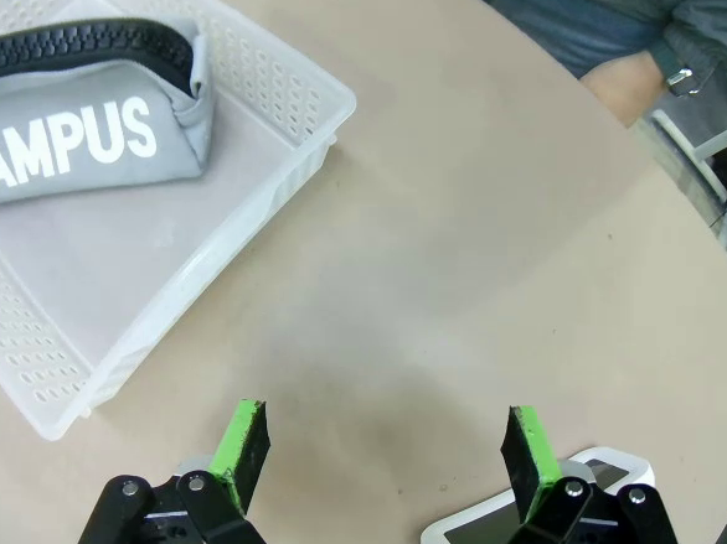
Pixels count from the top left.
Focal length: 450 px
estimated depth of pixel (407,467): 24.2 cm
pixel (339,321) depth estimate: 25.1 cm
distance from camera to pixel (87,172): 21.9 cm
depth at pixel (295,162): 19.0 cm
